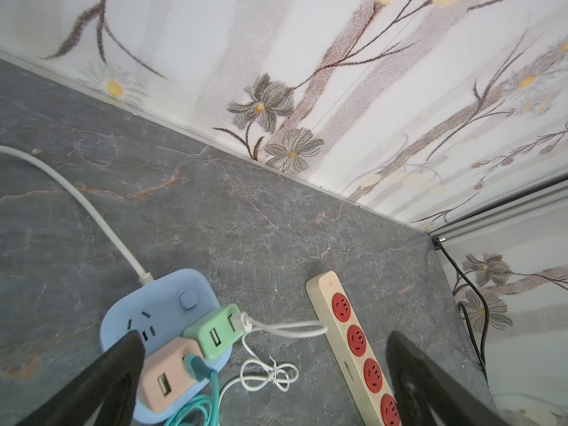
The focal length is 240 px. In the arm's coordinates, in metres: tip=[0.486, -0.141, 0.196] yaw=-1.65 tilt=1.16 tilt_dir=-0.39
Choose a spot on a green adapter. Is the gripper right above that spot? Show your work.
Green adapter: at (214, 333)
Where the gripper would land: (184, 360)
Gap right in the picture ≈ 0.022 m
Gap up in the picture ≈ 0.018 m
Picture right, in the arm's axes = (cos(yaw), sin(yaw)) = (cos(-1.65), sin(-1.65)) = (-0.079, -0.997)
Picture up, in the arm's axes = (-sin(yaw), cos(yaw)) = (0.997, -0.079)
Move = gap right * picture right + gap up * picture up = 0.022 * (-0.079, -0.997) + 0.018 * (0.997, -0.079) = (0.016, -0.023) m
Target = tip + move = (0.486, -0.141) + (0.016, -0.023) = (0.502, -0.164) m
Distance to move = sqrt(0.016^2 + (-0.023)^2) = 0.028 m
Lined up (within 0.02 m)? 0.028 >= 0.02, so no
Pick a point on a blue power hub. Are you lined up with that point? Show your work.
Blue power hub: at (162, 308)
Where the gripper would land: (184, 360)
Gap right in the picture ≈ -0.011 m
Gap up in the picture ≈ 0.040 m
Picture right, in the arm's axes = (cos(yaw), sin(yaw)) = (cos(-1.65), sin(-1.65)) = (-0.079, -0.997)
Picture up, in the arm's axes = (-sin(yaw), cos(yaw)) = (0.997, -0.079)
Move = gap right * picture right + gap up * picture up = -0.011 * (-0.079, -0.997) + 0.040 * (0.997, -0.079) = (0.041, 0.008) m
Target = tip + move = (0.486, -0.141) + (0.041, 0.008) = (0.527, -0.133) m
Distance to move = sqrt(0.041^2 + 0.008^2) = 0.042 m
Lined up (within 0.02 m)? 0.042 >= 0.02, so no
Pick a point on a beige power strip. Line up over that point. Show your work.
Beige power strip: at (370, 389)
Where the gripper would land: (184, 360)
Gap right in the picture ≈ 0.263 m
Gap up in the picture ≈ -0.020 m
Picture right, in the arm's axes = (cos(yaw), sin(yaw)) = (cos(-1.65), sin(-1.65)) = (-0.079, -0.997)
Picture up, in the arm's axes = (-sin(yaw), cos(yaw)) = (0.997, -0.079)
Move = gap right * picture right + gap up * picture up = 0.263 * (-0.079, -0.997) + (-0.020) * (0.997, -0.079) = (-0.041, -0.261) m
Target = tip + move = (0.486, -0.141) + (-0.041, -0.261) = (0.445, -0.402) m
Distance to move = sqrt((-0.041)^2 + (-0.261)^2) = 0.264 m
Lined up to begin with (within 0.02 m)? 0.264 >= 0.02, so no
